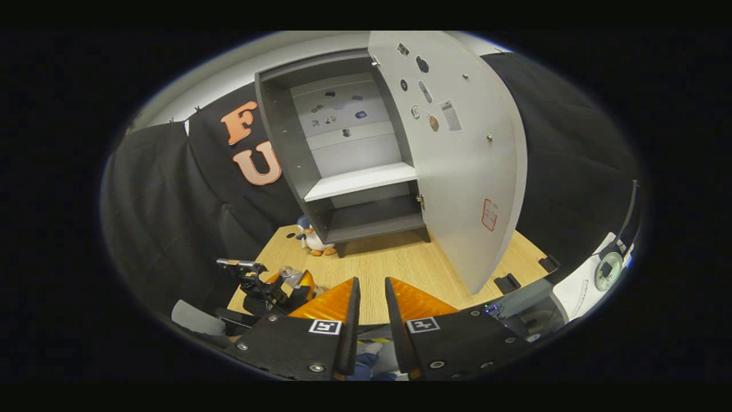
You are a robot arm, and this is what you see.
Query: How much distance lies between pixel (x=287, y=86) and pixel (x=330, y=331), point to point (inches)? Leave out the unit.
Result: 36
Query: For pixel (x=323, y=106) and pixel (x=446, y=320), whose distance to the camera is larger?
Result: pixel (x=323, y=106)
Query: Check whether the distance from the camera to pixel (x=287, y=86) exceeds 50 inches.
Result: no
